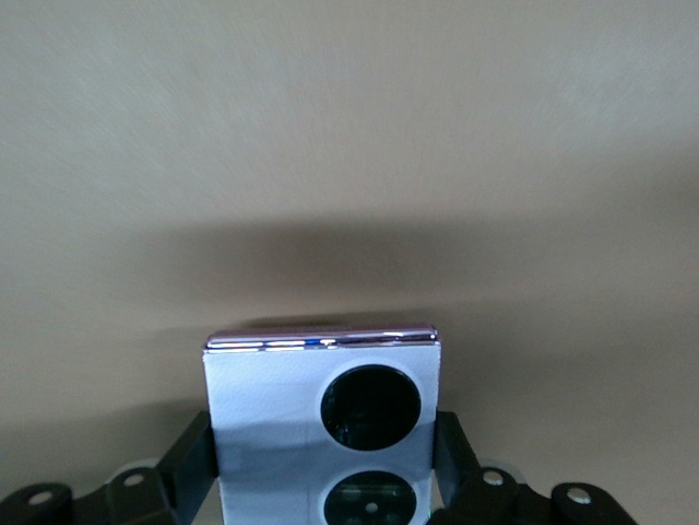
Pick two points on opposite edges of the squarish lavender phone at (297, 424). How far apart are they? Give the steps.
Real size ≈ 7.1 cm
Edges: (212, 424), (433, 424)
Size in the image = 433 - 212 = 221 px
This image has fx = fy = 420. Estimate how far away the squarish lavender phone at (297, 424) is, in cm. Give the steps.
Distance from the camera = focal length * real size / size in the image = 420 * 7.1 / 221 = 13.5 cm
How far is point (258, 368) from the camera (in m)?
0.131
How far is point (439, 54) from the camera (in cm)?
15.9
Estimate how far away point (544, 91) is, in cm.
16.9
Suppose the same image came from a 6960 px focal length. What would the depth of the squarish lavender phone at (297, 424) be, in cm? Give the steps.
Distance from the camera = focal length * real size / size in the image = 6960 * 7.1 / 221 = 223.6 cm
